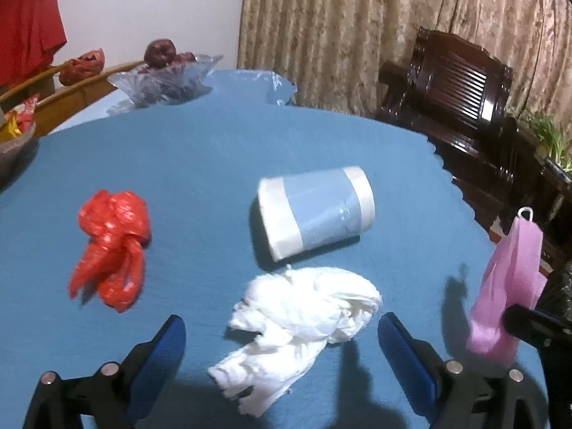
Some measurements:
Q: Jaw opening for the crumpled white tissue?
A: approx. 5.0 centimeters
Q: Compare the depth of the blue table cloth and the crumpled red plastic bag; which is closer to the camera?
A: the crumpled red plastic bag
